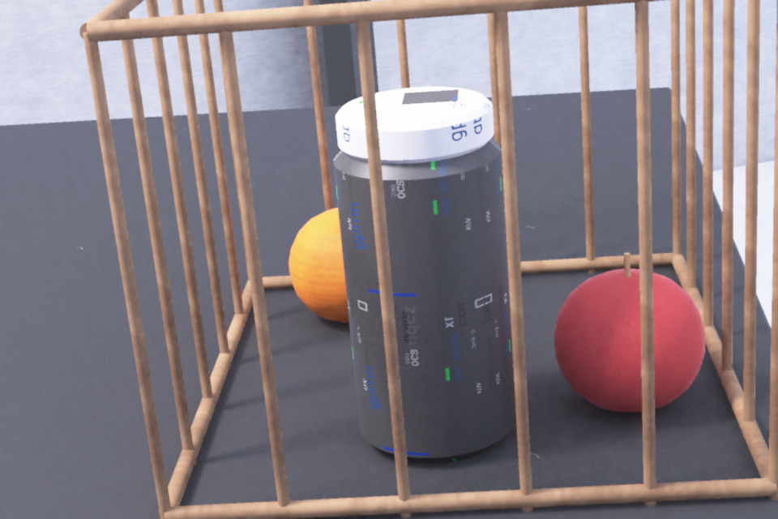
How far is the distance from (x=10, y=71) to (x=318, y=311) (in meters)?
2.780

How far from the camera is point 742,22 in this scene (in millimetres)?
3788

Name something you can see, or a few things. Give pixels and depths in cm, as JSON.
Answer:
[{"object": "jar", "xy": [429, 272], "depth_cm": 52.2}]

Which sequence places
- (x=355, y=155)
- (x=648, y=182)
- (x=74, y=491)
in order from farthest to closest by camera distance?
(x=74, y=491) > (x=355, y=155) > (x=648, y=182)

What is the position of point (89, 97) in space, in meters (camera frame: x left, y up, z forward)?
(0.735, 0.397, 3.357)

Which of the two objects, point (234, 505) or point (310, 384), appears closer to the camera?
point (234, 505)

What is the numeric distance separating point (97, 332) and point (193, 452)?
170mm

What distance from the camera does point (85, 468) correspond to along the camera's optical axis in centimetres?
57.8

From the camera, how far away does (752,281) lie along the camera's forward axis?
53.2 centimetres

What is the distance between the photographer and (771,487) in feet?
1.666

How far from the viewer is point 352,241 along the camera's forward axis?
534mm

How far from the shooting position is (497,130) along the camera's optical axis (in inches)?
28.09

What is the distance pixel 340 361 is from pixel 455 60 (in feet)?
9.819

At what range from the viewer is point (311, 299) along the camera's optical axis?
683mm

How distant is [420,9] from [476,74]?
3202 mm

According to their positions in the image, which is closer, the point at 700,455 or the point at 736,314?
the point at 700,455

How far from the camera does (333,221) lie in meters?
0.682

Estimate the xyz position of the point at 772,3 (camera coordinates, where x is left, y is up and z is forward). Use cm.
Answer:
(-106.4, 70.9, 379.5)
